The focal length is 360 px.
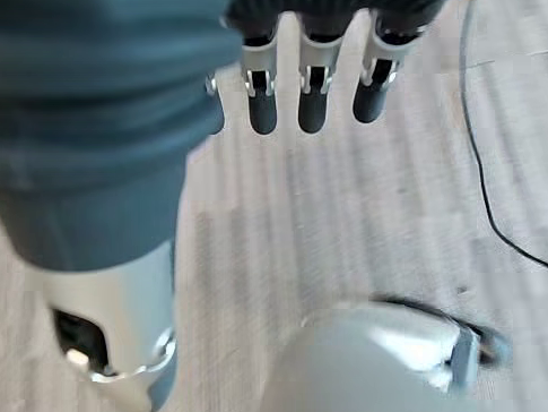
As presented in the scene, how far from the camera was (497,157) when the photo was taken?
2.039ft

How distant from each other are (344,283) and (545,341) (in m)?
0.28

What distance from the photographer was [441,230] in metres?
0.60

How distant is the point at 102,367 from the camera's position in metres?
0.06

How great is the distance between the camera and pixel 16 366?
647 millimetres

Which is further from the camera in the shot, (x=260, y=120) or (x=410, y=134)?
(x=410, y=134)

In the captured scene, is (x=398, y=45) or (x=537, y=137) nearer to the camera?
(x=398, y=45)

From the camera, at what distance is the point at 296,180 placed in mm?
660

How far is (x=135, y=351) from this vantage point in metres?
0.06

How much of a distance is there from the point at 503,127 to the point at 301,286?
43.5 cm

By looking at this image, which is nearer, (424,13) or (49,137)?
(49,137)

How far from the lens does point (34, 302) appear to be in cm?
67.2

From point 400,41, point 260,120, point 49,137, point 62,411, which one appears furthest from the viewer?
point 62,411

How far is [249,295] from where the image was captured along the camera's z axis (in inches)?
24.48

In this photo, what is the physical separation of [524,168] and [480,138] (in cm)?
8.0

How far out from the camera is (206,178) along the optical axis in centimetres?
68.9

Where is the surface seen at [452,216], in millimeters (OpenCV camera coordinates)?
(289, 17, 607)

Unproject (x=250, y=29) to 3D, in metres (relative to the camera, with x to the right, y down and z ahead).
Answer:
(-0.007, -0.051, 0.101)

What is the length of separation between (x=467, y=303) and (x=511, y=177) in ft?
0.72

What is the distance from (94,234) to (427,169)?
0.65 meters

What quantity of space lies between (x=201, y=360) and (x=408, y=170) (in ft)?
1.59

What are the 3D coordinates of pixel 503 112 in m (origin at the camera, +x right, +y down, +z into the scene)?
(0.391, -0.161, 0.641)

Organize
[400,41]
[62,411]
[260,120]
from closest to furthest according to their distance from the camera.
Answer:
[400,41] → [260,120] → [62,411]
